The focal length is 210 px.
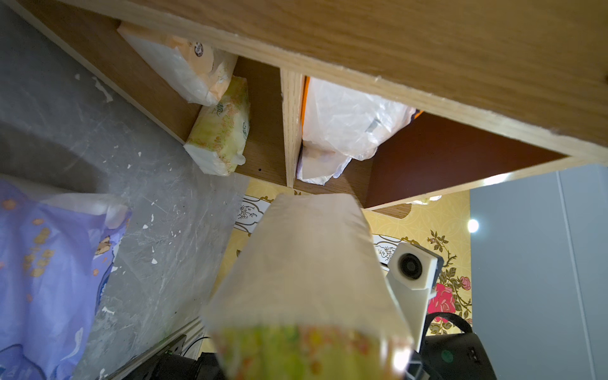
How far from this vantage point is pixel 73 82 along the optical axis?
0.161m

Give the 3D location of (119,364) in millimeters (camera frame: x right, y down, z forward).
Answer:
(-262, 237, 298)

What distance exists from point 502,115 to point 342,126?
0.081 m

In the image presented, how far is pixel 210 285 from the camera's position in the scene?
0.629 meters

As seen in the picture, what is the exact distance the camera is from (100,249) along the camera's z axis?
153 mm

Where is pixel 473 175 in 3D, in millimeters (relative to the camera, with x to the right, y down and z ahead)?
(130, -6, 164)

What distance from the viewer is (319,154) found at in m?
0.291

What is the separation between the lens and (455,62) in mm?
95

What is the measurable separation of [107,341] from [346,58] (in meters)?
0.395

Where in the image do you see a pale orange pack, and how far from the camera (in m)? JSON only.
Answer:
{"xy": [183, 63], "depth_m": 0.179}

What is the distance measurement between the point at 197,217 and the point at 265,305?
425 mm

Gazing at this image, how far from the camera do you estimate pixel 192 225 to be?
416 mm

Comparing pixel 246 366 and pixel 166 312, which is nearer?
pixel 246 366

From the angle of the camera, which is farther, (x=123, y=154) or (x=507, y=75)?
(x=123, y=154)

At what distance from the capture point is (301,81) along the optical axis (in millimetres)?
110

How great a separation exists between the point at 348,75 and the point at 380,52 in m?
0.017

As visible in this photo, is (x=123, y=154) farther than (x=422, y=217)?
No

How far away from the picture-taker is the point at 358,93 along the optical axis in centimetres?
11.8

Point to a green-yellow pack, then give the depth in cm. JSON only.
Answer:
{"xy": [220, 132], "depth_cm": 28.6}
